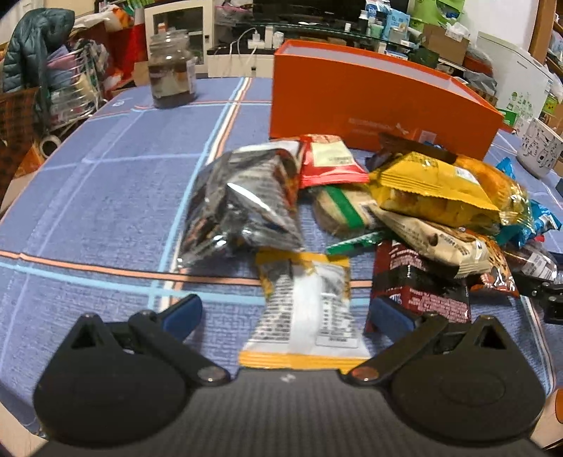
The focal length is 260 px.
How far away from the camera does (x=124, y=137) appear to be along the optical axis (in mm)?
295

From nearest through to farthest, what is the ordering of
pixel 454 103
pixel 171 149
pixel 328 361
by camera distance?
pixel 328 361, pixel 454 103, pixel 171 149

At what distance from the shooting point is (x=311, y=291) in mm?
138

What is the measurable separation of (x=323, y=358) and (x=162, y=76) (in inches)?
16.65

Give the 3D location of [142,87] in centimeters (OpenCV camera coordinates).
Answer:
(-33.3, -32.9, 45.2)

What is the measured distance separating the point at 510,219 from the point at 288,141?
18.5cm

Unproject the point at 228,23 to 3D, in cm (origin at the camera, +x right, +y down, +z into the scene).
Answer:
(-37.7, -126.9, 117.6)

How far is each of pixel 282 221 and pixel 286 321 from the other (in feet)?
0.173

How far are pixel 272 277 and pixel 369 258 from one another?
0.079 m

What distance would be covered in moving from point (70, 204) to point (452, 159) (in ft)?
1.221

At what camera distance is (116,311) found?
14.4cm

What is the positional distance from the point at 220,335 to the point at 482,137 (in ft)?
1.133

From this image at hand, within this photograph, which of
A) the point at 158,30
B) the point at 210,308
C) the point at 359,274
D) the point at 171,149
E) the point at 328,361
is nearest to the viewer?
the point at 328,361

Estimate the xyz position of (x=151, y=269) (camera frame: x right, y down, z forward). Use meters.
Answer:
(-0.100, 0.026, 0.169)

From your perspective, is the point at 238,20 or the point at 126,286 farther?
the point at 238,20

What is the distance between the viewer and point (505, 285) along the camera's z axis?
0.153 metres

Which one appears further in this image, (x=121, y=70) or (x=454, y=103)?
(x=121, y=70)

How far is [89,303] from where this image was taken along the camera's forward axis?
0.144m

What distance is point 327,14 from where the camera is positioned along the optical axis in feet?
4.046

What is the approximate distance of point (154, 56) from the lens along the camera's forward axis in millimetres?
297

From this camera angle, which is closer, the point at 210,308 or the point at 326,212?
the point at 210,308

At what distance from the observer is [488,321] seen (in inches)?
2.84

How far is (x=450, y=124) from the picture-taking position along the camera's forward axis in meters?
0.243
